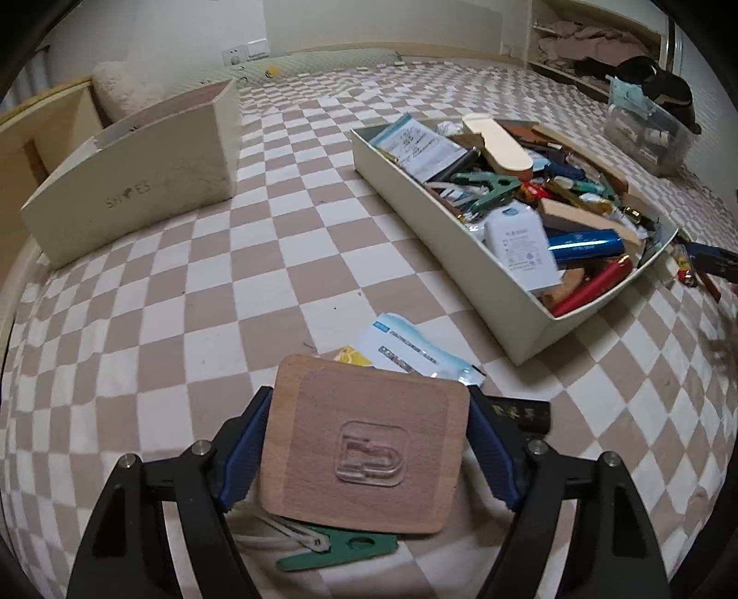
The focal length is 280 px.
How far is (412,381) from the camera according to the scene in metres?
0.098

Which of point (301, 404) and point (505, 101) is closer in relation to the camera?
point (301, 404)

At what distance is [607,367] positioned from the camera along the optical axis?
135 mm

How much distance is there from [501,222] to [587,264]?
71 mm

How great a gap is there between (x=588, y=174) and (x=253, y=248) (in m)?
0.353

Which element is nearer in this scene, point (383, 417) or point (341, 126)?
point (383, 417)

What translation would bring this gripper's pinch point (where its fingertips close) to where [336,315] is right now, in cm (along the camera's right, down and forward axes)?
(-1.7, -3.5, 3.5)

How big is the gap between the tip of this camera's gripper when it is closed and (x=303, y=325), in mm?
56

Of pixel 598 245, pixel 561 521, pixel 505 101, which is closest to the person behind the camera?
pixel 561 521

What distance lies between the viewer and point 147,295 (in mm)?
175

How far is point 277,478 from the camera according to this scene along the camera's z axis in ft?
0.273

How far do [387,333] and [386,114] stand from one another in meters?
0.431

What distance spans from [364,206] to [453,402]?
0.637 feet

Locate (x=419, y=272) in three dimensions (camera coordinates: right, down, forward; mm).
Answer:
(36, -29, 188)

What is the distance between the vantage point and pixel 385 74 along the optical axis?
0.638 metres

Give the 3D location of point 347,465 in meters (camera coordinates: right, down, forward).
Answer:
(-0.006, 0.050, 0.086)

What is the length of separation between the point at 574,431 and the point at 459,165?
7.98 inches

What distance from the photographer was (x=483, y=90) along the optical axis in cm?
54.4

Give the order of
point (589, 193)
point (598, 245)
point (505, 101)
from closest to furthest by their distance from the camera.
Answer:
1. point (598, 245)
2. point (589, 193)
3. point (505, 101)

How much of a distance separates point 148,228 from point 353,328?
271mm

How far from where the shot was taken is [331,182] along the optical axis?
0.268 m

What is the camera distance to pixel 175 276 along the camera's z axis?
188 mm

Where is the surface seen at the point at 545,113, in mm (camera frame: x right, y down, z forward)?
(460, -518, 474)

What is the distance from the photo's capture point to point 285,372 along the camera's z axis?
0.098m

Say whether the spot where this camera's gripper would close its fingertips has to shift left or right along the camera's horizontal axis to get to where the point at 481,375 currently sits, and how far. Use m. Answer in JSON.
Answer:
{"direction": "right", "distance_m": 0.056}

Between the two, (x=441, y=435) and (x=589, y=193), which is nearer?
(x=441, y=435)

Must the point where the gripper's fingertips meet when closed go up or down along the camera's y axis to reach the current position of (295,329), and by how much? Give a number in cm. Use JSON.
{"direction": "up", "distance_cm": 2.7}
